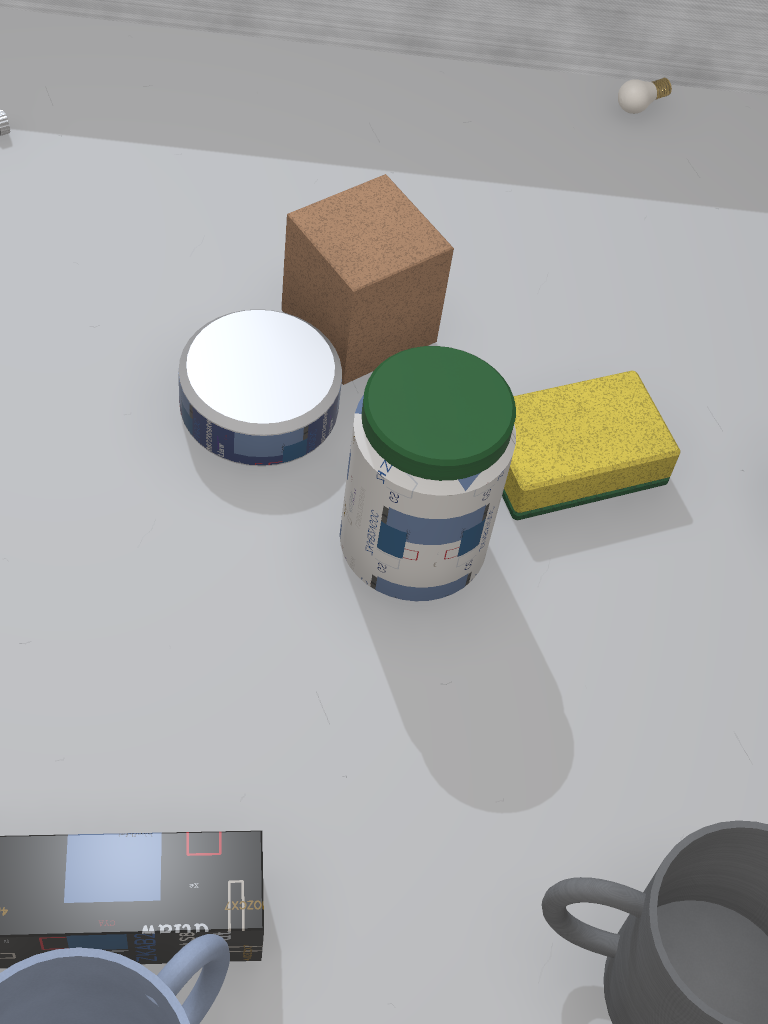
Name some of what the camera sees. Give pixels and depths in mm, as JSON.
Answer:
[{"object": "mug", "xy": [692, 927], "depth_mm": 682}, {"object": "jar", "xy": [426, 472], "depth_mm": 681}]

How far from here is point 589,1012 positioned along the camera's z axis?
66.0 cm

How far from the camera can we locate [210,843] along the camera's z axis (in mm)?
646

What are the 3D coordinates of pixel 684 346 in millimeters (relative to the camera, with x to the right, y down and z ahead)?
(172, -95, 885)

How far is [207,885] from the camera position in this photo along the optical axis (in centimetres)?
63.6

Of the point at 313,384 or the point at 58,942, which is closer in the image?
the point at 58,942

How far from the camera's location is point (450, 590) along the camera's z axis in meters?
0.763

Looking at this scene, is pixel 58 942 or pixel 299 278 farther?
pixel 299 278

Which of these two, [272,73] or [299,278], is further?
[272,73]

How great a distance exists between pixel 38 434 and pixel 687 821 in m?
0.381

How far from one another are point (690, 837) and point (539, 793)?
0.110 metres

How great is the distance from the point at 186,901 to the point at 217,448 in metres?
0.255

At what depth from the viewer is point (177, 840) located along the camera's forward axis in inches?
25.42

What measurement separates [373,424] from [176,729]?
0.170m

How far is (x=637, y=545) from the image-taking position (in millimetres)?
802

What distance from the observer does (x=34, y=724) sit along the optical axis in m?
0.712

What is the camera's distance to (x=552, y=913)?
2.087 feet

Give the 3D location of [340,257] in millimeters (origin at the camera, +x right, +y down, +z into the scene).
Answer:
(-22, -131, 795)
